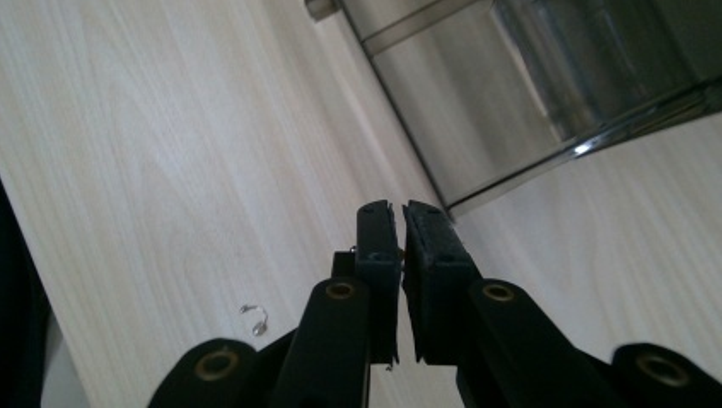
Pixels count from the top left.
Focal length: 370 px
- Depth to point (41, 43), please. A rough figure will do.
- 186 mm
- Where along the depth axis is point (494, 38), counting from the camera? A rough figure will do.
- 191 mm
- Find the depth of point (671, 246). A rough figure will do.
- 189 mm
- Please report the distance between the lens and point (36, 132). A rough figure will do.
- 184 mm
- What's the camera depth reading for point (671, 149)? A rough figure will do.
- 191 mm
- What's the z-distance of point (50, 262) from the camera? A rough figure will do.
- 181 mm
